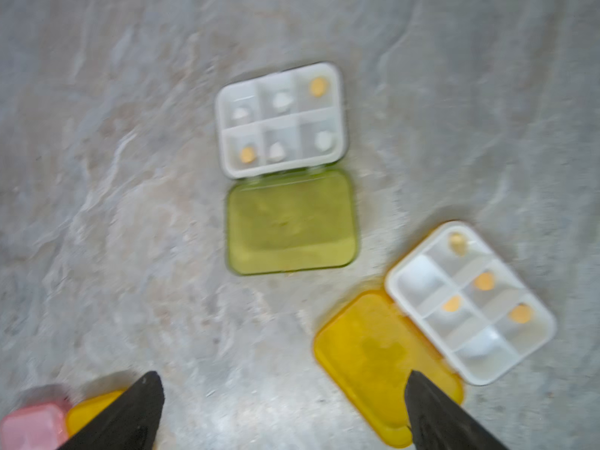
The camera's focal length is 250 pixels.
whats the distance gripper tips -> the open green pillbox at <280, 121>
About 6.7 inches
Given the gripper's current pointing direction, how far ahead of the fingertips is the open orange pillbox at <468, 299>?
About 3.3 inches
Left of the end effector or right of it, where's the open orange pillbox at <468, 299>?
Right
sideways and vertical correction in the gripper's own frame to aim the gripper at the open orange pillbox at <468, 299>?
Right by 5.4 inches and down by 1.2 inches
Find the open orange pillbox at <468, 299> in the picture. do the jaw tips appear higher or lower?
Lower
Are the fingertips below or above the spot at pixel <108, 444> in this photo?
Above
